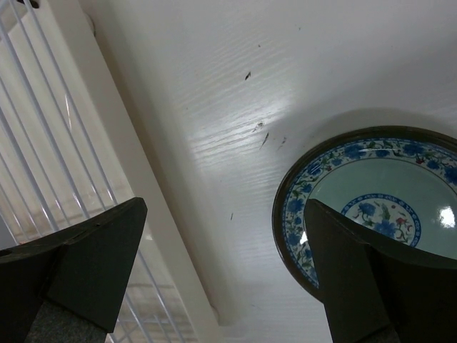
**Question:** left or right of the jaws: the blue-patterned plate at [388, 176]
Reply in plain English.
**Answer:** From what I can see, right.

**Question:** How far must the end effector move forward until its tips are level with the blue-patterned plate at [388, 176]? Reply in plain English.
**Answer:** Estimated 3.6cm.

